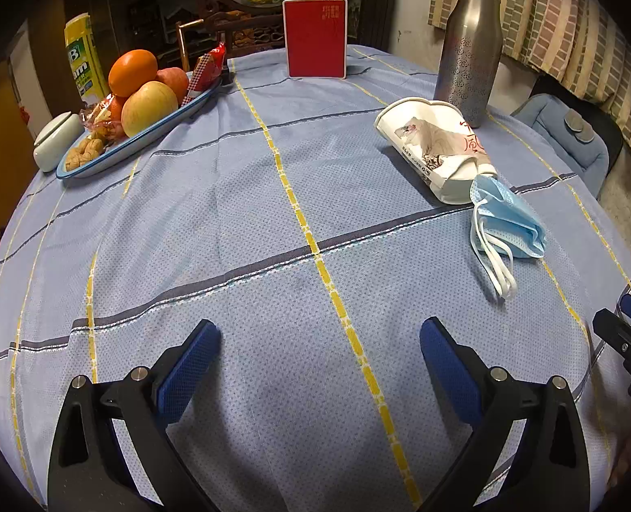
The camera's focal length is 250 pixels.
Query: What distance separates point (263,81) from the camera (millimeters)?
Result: 332 mm
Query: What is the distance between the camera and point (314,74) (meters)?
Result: 0.327 m
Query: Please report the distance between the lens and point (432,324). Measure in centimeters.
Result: 10.0 cm
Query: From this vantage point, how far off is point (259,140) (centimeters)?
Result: 21.1 cm
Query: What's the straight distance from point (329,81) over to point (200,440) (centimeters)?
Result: 43.0 cm
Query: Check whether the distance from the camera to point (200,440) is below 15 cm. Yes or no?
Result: yes
